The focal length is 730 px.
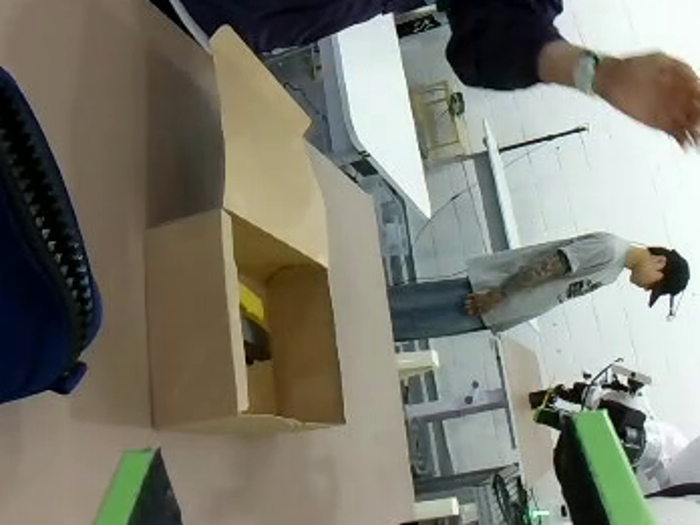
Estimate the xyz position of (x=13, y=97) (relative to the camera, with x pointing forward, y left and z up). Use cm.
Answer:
(38.5, 19.6, 9.4)

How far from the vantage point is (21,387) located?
0.401m

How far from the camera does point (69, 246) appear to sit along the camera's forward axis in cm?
40.5

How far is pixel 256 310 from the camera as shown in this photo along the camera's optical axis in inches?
32.33

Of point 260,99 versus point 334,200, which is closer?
point 260,99

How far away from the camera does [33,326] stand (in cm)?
39.8

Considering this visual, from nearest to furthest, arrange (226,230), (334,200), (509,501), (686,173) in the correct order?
(226,230) → (334,200) → (509,501) → (686,173)

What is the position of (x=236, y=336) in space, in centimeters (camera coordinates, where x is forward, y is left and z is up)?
(60.2, 9.5, -6.2)

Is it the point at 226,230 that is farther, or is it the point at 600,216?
the point at 600,216

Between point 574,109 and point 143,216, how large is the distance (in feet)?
14.371

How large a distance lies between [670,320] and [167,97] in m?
3.890

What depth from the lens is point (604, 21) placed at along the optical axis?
4607 millimetres

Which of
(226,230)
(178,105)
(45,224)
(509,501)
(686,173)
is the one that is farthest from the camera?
(686,173)

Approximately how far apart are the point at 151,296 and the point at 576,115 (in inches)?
172.67

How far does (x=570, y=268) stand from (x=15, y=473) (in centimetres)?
258.0

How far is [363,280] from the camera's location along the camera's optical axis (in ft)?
3.971

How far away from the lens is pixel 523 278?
2.839 metres

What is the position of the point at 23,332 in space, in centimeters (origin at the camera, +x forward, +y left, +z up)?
(39.8, 19.2, -4.2)

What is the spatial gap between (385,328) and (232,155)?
0.680m

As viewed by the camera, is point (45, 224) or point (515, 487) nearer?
point (45, 224)

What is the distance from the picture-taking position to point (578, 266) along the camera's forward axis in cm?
276.5

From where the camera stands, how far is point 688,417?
12.479ft

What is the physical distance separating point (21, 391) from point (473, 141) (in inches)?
137.87
